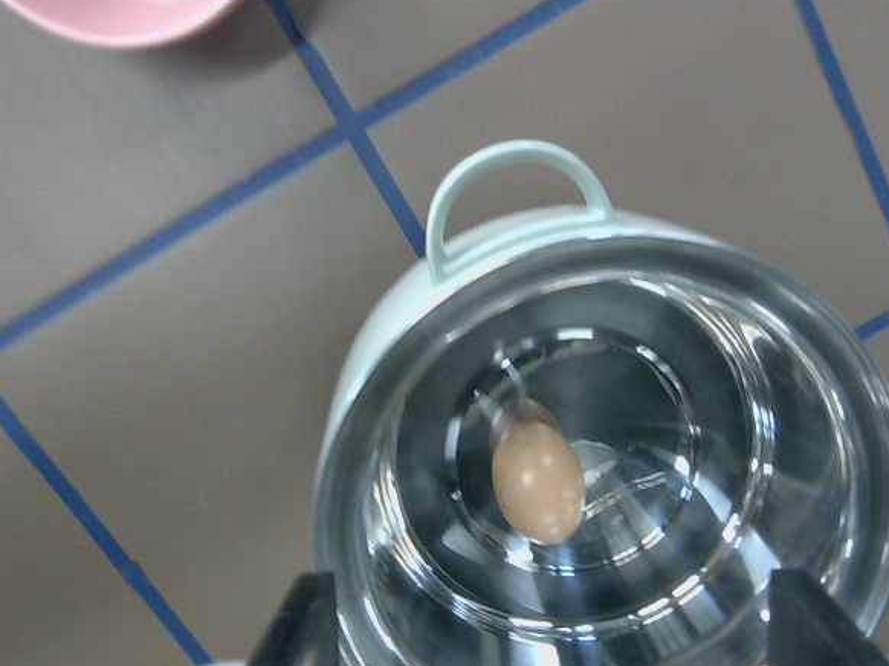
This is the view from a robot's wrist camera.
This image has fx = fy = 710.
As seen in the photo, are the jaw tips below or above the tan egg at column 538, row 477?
Below

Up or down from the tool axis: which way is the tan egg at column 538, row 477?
Down

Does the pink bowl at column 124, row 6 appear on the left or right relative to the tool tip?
Left

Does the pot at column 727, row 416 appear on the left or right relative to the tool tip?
Right

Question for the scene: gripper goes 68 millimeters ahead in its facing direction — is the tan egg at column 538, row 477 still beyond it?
Yes

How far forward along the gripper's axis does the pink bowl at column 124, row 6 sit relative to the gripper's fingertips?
Approx. 7.2 inches

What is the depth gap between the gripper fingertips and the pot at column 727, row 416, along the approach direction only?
Approx. 7.8 inches

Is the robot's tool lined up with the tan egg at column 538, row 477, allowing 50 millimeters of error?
Yes

